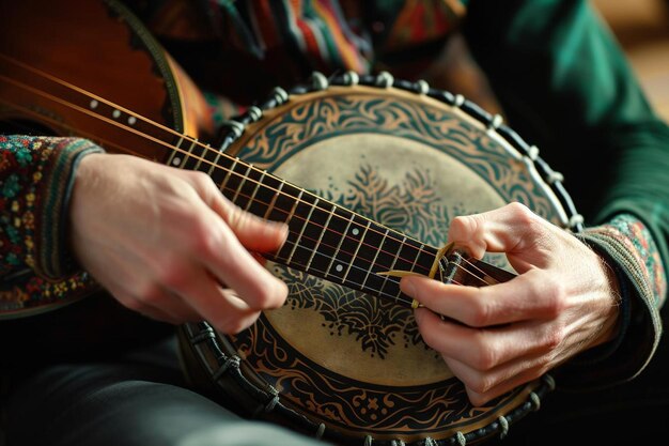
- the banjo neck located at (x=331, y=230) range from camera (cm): 52.1
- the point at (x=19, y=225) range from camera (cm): 48.6
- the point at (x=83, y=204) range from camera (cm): 47.6
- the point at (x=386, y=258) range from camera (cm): 53.1
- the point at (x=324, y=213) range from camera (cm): 51.9
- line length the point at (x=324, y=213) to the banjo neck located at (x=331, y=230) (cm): 1.1
